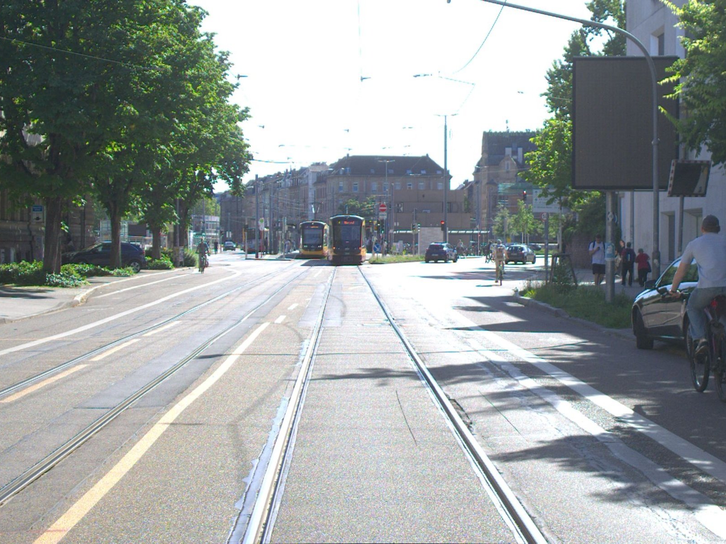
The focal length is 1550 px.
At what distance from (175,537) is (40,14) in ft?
167

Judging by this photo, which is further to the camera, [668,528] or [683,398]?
[683,398]

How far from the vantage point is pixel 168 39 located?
51.9 meters

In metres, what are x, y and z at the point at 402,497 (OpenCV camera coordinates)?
(0.23, 1.33, 9.21)

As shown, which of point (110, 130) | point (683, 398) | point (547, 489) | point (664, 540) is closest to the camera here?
point (664, 540)

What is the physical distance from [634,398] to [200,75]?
42262mm

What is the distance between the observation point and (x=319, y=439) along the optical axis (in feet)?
39.2

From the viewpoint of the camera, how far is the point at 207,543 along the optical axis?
25.5 feet

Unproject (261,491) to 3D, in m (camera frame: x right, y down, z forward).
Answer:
(-0.63, 1.35, 9.62)

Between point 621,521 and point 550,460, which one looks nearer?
point 621,521

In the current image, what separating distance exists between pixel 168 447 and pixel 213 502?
8.10 ft

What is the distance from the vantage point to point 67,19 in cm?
5742

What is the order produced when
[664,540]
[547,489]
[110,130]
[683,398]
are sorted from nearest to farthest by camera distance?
[664,540] → [547,489] → [683,398] → [110,130]

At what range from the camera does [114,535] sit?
7.95m

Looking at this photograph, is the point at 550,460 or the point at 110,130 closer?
the point at 550,460

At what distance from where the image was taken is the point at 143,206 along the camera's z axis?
7210 cm

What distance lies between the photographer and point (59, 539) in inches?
311

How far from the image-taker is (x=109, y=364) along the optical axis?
1913 centimetres

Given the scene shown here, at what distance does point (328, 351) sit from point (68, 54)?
33.7 metres

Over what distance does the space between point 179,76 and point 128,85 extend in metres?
2.42

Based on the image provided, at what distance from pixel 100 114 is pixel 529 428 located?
131ft

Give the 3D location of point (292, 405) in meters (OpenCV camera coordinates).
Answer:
(-0.66, 1.25, 14.73)

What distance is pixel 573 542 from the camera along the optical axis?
7966 millimetres
